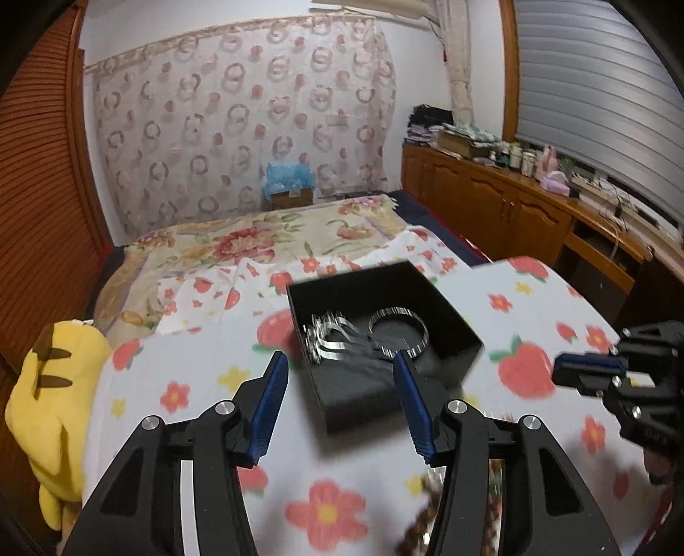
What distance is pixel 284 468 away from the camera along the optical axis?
16.1 cm

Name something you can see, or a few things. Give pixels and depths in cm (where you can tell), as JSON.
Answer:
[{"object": "silver hair comb", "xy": [329, 338], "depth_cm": 25.8}, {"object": "black open box", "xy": [441, 303], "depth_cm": 22.3}, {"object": "bed", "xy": [257, 248], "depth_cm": 99.4}, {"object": "silver bangle", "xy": [400, 332]}, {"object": "yellow plush toy", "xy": [51, 385]}]

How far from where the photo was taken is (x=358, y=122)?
67.70 inches

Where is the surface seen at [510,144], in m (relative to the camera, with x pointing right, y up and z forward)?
(1.164, 1.008, 1.328)

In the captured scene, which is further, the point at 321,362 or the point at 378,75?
the point at 378,75

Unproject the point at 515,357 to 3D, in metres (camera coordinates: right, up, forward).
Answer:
(0.184, -0.071, 0.228)

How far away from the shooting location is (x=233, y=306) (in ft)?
1.979

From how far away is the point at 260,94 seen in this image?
1401mm

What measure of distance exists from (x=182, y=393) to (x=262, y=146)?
190.1 cm

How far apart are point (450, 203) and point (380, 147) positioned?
0.742 m

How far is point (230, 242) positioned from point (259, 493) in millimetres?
1049

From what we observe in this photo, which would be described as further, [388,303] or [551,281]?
[551,281]

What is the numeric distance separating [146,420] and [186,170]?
2020 millimetres

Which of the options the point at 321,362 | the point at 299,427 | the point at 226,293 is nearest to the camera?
the point at 299,427

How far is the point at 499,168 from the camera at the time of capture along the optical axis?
131.2cm

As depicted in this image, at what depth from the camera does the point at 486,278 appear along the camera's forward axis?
13.19 inches

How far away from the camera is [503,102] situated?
124.8cm

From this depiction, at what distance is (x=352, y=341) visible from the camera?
0.252 meters
